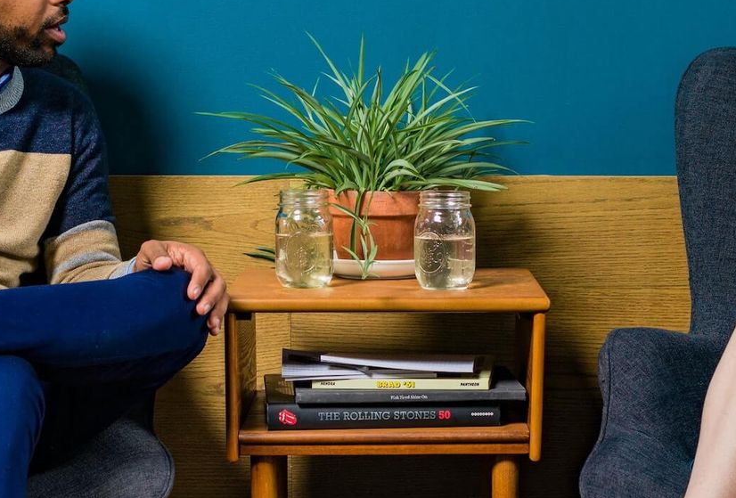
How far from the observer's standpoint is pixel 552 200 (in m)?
2.26

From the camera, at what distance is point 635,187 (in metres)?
2.26

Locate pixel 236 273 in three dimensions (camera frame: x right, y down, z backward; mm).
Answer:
(-214, 42, -2200)

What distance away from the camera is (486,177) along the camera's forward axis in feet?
7.38

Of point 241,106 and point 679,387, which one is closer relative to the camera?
point 679,387

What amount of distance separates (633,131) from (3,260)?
3.42ft

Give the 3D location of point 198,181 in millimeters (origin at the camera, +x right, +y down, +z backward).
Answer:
(-283, -111, -2264)

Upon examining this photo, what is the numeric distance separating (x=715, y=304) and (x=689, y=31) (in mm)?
492

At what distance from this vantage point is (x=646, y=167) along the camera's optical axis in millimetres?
2271

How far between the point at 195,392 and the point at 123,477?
0.58 metres

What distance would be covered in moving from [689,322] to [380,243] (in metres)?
0.60

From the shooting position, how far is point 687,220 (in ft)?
6.78

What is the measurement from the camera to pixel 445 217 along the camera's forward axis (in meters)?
1.90

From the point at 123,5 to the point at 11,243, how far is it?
1.67 feet

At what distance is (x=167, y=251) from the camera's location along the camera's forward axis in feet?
5.94

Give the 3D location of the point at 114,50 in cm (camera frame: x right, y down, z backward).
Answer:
(-41, -32, -224)

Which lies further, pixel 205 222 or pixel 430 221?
pixel 205 222

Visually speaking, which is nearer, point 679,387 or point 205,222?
point 679,387

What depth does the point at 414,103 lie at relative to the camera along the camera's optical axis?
223 cm

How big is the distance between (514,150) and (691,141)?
328 mm

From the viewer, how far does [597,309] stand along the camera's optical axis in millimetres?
2272
